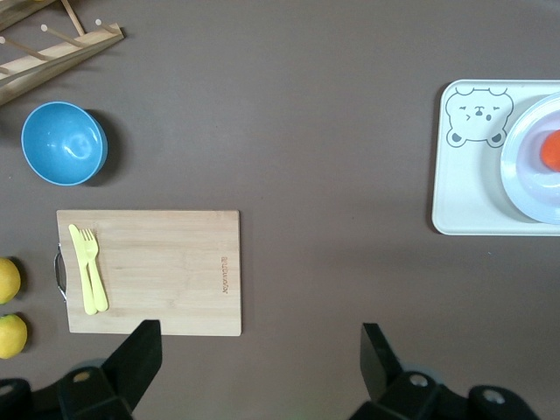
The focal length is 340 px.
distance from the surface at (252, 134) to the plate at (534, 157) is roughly 0.496 m
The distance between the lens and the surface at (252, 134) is 0.594 m.
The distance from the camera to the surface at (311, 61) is 0.574 m.
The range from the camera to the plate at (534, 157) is 0.590 m.
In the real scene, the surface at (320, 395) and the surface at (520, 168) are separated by 0.563 m, point to point.
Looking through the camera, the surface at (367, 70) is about 0.575 m away.
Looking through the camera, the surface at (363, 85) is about 0.579 m away.
